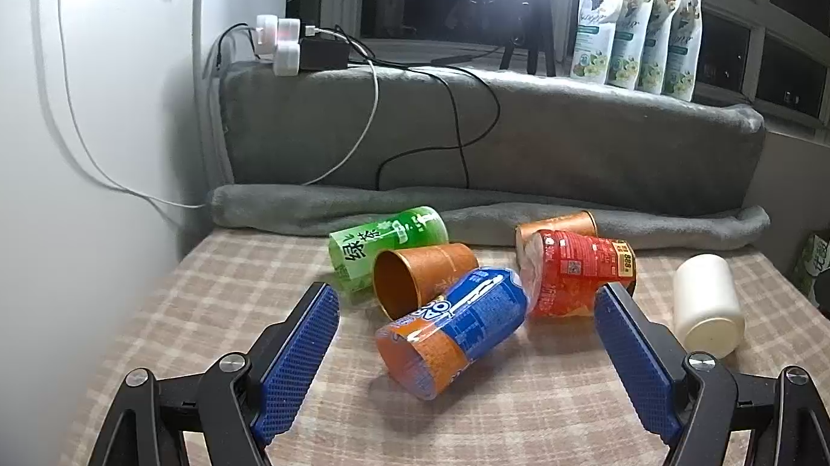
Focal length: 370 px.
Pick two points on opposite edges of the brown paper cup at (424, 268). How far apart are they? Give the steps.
Actual size ≈ 9.9 cm
Opposite edges: (375, 293), (468, 246)
Apparent size = sqrt((468 - 375)^2 + (293 - 246)^2) = 104 px
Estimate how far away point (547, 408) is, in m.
0.24
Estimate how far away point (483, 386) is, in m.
0.26
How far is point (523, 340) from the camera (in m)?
0.32
